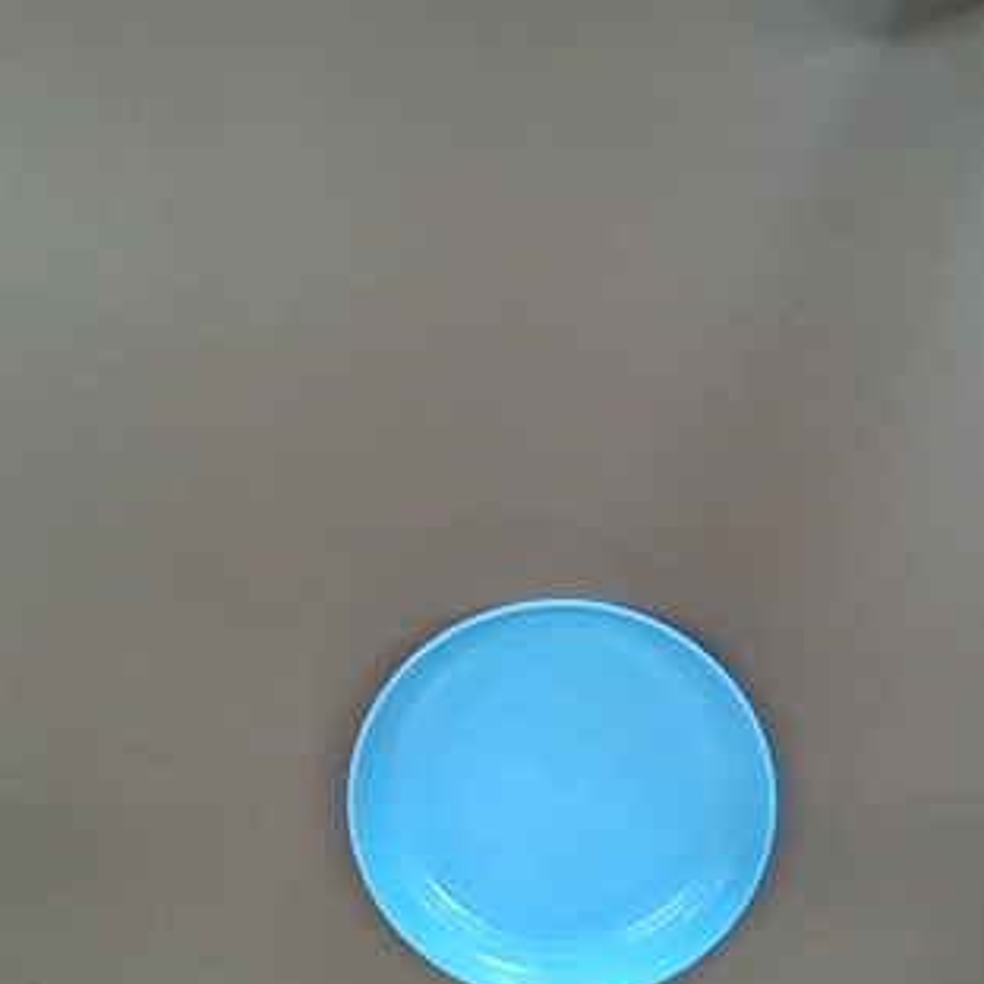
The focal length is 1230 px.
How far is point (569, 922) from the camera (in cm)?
59.6
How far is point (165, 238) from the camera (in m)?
0.549
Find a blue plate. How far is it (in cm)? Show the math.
Pixel: (559, 783)
Endpoints: (348, 802), (774, 802)
Apparent size = 774 - 348 = 426 px
True size ≈ 20.0 cm
Depth = focal length * true size / apparent size = 1230 * 20.0 / 426 = 57.7 cm
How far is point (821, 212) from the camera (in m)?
0.535
